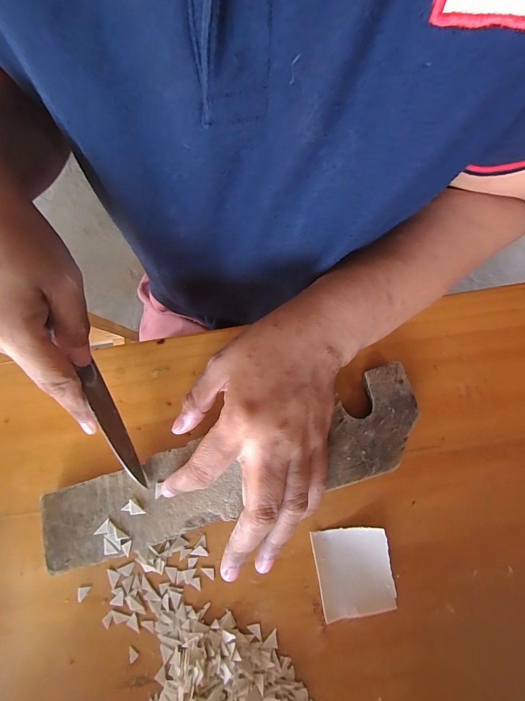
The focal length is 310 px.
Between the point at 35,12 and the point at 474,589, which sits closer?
the point at 35,12

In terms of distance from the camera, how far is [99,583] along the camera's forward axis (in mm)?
210

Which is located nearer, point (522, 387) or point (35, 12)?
point (35, 12)

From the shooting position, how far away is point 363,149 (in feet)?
0.520

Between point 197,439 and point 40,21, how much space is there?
0.226 metres

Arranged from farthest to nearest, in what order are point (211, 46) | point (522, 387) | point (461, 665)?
point (522, 387) > point (461, 665) > point (211, 46)

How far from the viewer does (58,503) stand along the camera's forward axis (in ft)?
0.684

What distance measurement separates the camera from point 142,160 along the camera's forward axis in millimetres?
183

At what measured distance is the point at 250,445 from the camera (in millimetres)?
176

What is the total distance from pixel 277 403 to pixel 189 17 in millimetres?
173

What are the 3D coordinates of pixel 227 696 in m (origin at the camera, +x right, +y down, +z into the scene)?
(-0.021, 0.205, 0.186)

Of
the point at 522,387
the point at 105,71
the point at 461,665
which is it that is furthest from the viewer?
the point at 522,387

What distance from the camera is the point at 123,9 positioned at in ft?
0.419

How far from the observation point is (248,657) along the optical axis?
7.70 inches

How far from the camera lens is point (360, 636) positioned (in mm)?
202

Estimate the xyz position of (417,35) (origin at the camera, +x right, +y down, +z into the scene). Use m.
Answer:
(0.059, -0.120, 0.120)

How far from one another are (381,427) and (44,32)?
0.273 meters

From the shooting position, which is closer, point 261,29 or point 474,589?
point 261,29

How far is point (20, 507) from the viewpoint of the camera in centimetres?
22.1

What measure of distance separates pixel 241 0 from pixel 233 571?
0.886ft

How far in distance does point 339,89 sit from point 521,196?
6.93 inches

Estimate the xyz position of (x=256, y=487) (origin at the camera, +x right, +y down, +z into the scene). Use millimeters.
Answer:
(-3, 76, 174)

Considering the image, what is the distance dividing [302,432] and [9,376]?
23.5 cm
